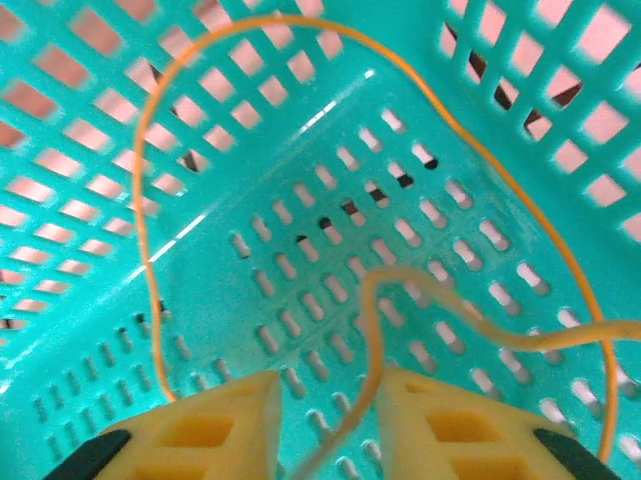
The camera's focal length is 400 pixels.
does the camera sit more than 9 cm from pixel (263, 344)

Yes.

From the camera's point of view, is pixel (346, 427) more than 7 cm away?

Yes.

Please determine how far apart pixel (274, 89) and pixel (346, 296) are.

6.6 cm.

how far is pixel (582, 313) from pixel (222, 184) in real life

11.0 cm.

